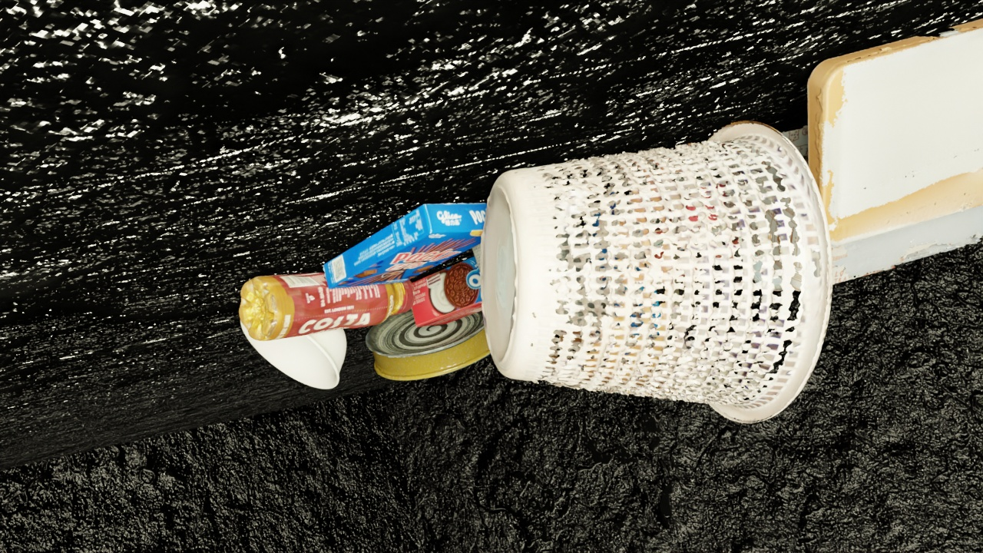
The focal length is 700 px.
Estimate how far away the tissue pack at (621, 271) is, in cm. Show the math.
Edges: (612, 181), (614, 356)
Real span ≈ 17.2 cm
Apparent span = √((614 − 612)² + (356 − 181)²) = 175 px
Depth = focal length × real span ÷ apparent span = 700 × 17.2 ÷ 175 = 68.8 cm
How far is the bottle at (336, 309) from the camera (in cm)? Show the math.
Edges: (238, 310), (413, 296)
Real span ≈ 16.8 cm
Apparent span = √((413 − 238)² + (310 − 296)²) = 176 px
Depth = focal length × real span ÷ apparent span = 700 × 16.8 ÷ 176 = 66.8 cm
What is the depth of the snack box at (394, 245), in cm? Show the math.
Edges: (327, 285), (486, 206)
Real span ≈ 15.5 cm
Apparent span = √((486 − 327)² + (285 − 206)²) = 178 px
Depth = focal length × real span ÷ apparent span = 700 × 15.5 ÷ 178 = 61.0 cm
